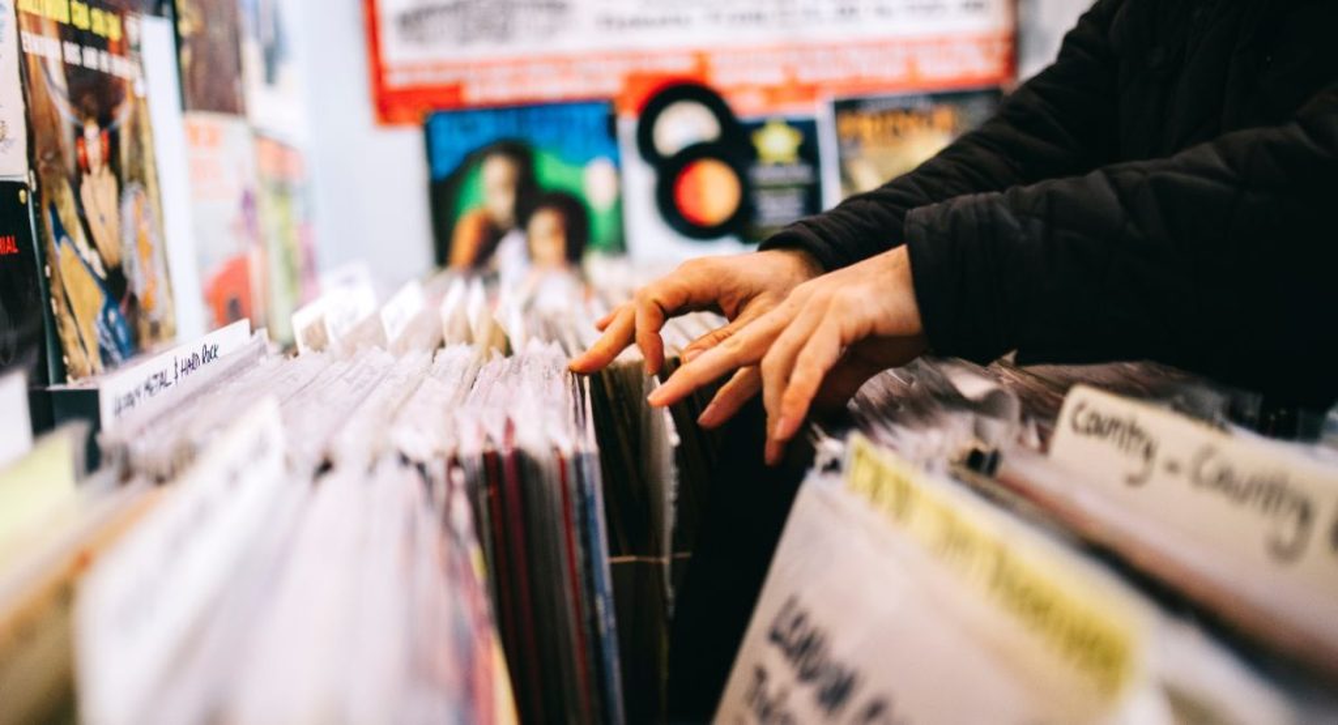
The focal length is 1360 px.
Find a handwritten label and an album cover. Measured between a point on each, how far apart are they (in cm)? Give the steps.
Handwritten label: at (1006, 570), depth ~ 76.1 cm
Album cover: at (226, 216), depth ~ 191.9 cm
Offset across the image ~ 87.8 cm
Depth offset = 191.9 - 76.1 = 115.8 cm
Straight-line distance = sqrt(offset across the image**2 + depth offset**2) = sqrt(87.8**2 + 115.8**2) = 145.3 cm
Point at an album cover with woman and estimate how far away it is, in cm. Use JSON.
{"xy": [523, 186], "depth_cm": 268.0}
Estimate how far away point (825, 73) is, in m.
2.704
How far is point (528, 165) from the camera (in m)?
2.676
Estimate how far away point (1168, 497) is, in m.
0.841
